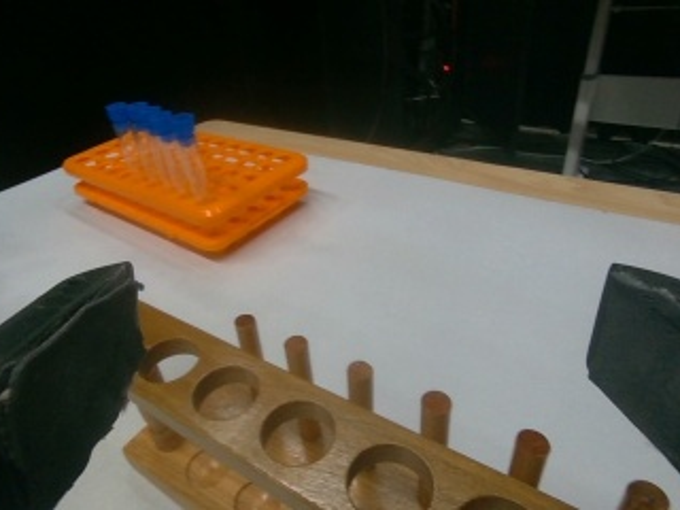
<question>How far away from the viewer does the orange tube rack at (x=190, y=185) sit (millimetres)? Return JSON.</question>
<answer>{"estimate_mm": 354}</answer>
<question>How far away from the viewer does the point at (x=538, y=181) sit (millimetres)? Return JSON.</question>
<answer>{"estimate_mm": 480}</answer>
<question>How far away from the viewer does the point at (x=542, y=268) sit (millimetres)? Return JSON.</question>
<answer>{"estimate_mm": 331}</answer>
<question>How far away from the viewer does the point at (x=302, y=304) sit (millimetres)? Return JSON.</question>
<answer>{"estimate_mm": 319}</answer>
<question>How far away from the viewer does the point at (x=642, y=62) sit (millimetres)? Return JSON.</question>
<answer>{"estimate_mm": 1597}</answer>
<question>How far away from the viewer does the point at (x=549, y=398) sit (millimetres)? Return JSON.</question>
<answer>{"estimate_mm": 243}</answer>
